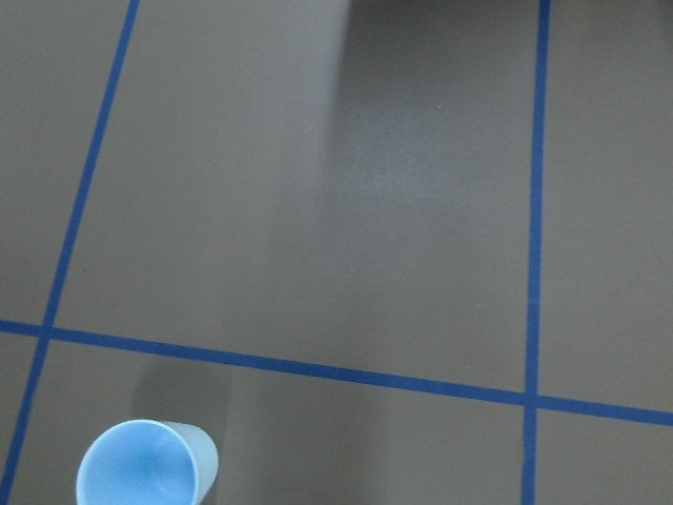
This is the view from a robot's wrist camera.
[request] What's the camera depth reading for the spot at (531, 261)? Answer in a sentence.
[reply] I'd estimate 404 millimeters.
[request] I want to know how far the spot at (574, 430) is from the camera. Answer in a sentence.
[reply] It's about 373 millimeters away.
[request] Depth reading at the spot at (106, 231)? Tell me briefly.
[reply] Around 426 millimeters.
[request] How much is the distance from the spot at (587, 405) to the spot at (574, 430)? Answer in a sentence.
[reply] The distance is about 22 millimeters.
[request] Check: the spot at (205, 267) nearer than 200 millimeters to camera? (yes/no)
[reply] no
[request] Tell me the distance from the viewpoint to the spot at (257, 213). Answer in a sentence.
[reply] The depth is 425 millimeters.
